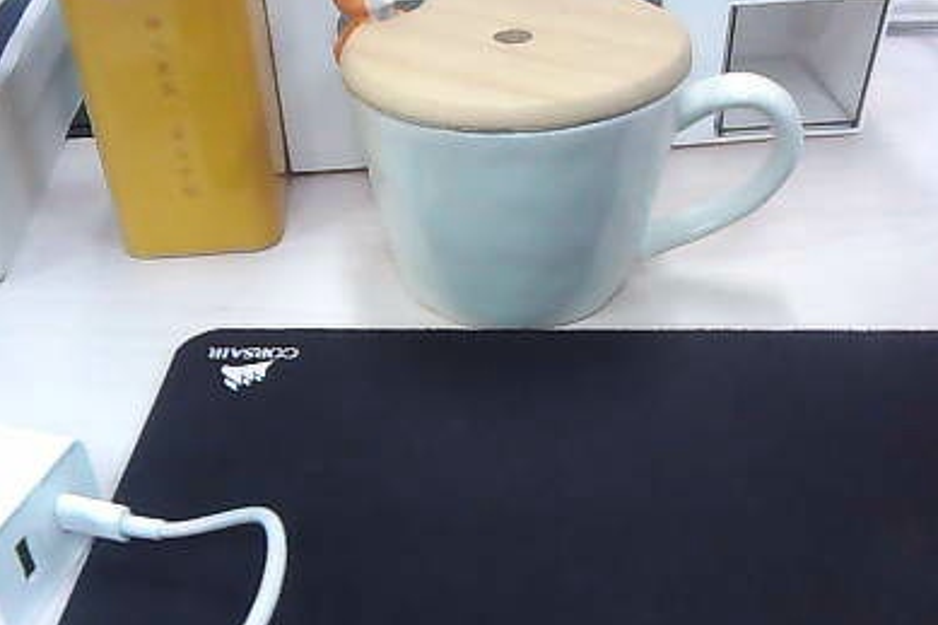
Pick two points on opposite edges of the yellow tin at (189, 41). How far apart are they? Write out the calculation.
True size ≈ 6.1 cm
Opposite edges: (76, 57), (260, 31)
Size in the image = √((260 - 76)² + (57 - 31)²) = 186 px
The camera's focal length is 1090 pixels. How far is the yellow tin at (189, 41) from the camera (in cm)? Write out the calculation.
Distance from the camera = focal length · true size / size in the image = 1090 · 6.1 / 186 = 35.7 cm
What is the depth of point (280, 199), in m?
0.410
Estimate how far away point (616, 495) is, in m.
0.288
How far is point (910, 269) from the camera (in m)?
0.369
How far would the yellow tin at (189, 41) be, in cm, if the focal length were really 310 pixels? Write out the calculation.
Distance from the camera = focal length · true size / size in the image = 310 · 6.1 / 186 = 10.2 cm
